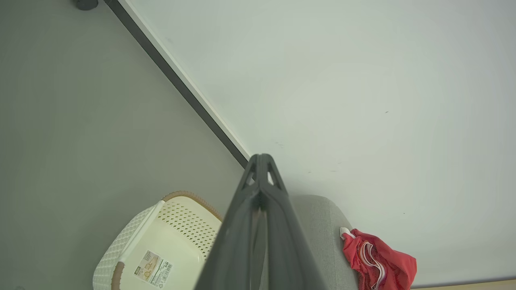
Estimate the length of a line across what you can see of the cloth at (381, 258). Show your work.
Real span ≈ 19.3 cm
Edges: (346, 258), (415, 258)
Span in the image = 415 - 346 = 69 px
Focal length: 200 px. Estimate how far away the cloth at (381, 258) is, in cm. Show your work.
Distance from the camera = focal length × real span / span in the image = 200 × 19.3 / 69 = 55.9 cm
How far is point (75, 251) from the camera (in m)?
0.344
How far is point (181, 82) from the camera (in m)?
0.675
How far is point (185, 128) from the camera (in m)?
0.681
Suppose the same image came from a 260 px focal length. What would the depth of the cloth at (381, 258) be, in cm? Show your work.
Distance from the camera = focal length × real span / span in the image = 260 × 19.3 / 69 = 72.7 cm
